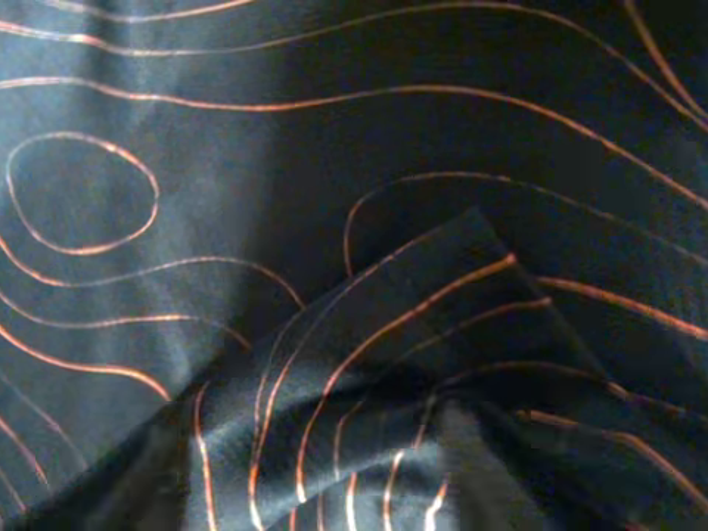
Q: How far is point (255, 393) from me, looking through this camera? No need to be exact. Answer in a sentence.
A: In camera coordinates, point (255, 393) has a depth of 100 mm.
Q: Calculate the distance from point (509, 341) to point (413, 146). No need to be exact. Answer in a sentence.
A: The distance from point (509, 341) to point (413, 146) is 39 mm.
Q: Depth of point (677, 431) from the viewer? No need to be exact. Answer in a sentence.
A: Point (677, 431) is at a depth of 87 mm.
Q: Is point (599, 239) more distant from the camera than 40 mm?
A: yep
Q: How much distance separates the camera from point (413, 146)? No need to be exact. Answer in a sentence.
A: In this image, the depth of point (413, 146) is roughly 89 mm.
